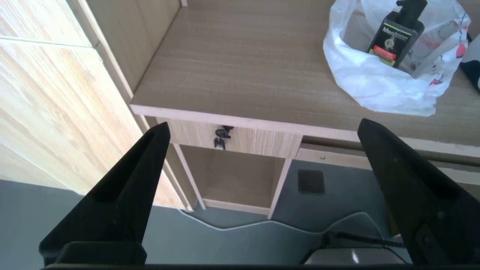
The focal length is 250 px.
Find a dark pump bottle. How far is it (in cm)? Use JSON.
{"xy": [400, 30], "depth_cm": 41.6}
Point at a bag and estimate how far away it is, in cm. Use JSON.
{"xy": [388, 89], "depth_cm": 39.1}
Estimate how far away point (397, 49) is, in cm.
43.9
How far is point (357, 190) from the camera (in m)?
1.11
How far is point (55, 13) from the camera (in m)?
0.31
